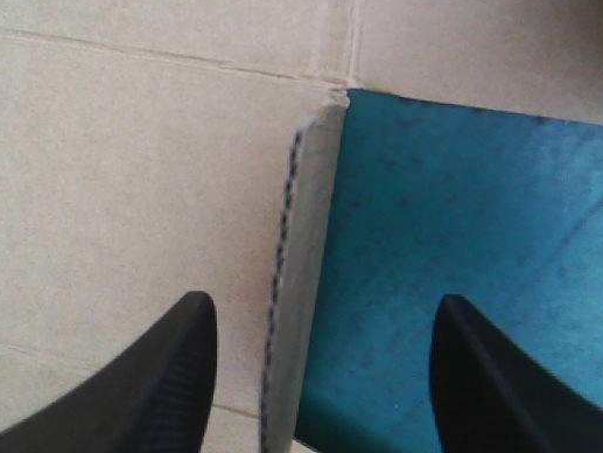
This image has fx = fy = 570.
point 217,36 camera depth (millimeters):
161
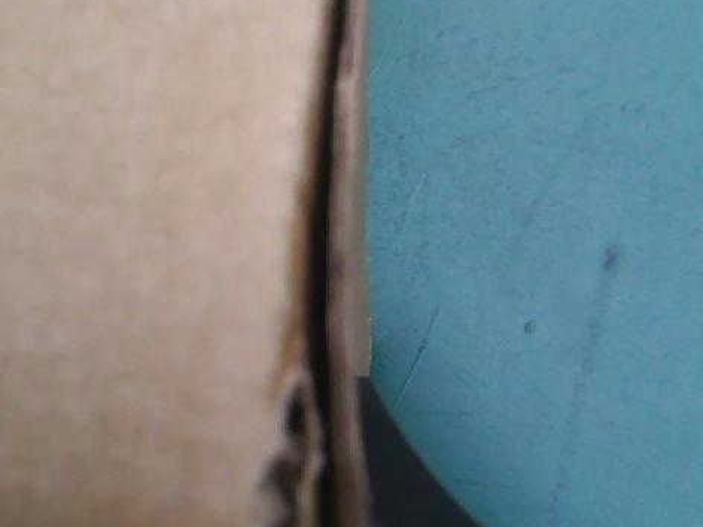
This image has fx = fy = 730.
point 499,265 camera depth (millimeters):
263
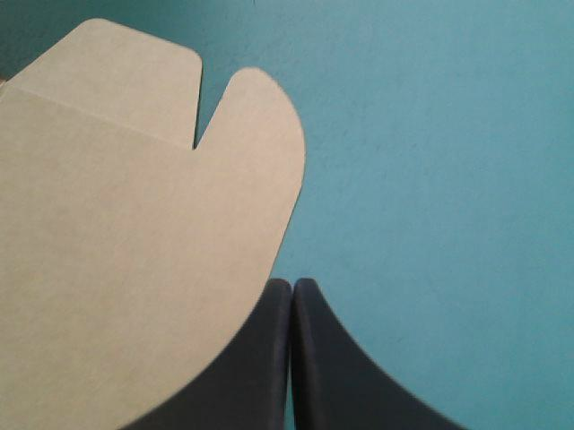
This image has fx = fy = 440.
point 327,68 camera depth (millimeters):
438
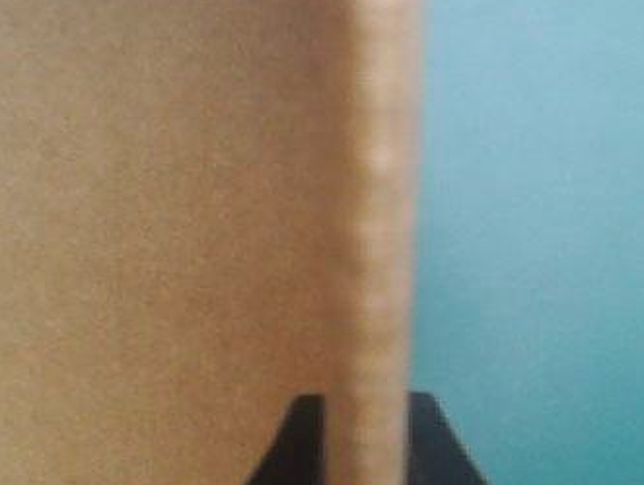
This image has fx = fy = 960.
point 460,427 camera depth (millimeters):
272
